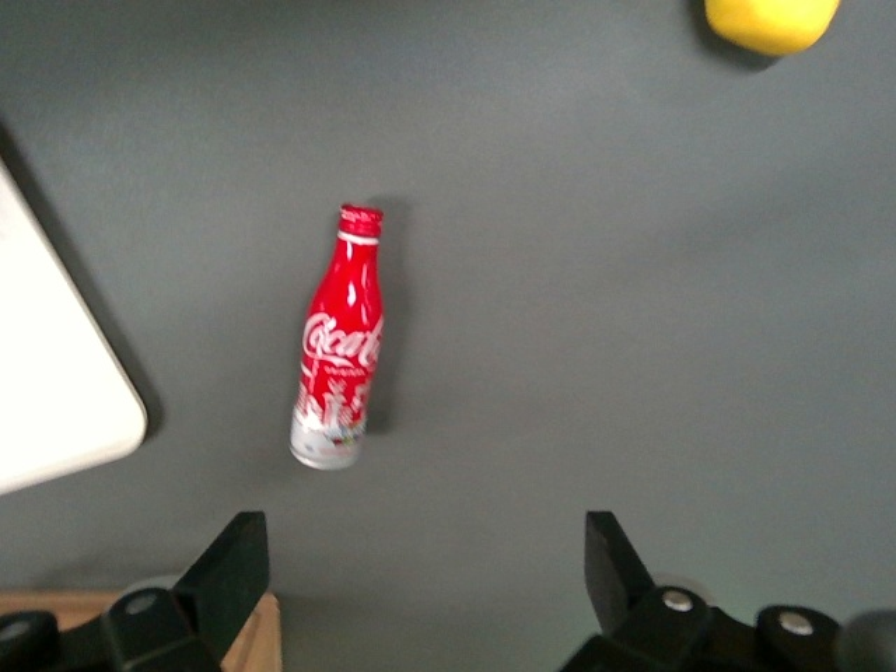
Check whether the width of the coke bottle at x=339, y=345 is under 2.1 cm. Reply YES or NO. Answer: NO
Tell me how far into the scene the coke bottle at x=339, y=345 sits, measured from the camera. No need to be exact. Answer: 35 cm
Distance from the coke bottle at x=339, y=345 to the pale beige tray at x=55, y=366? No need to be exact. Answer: 22 cm
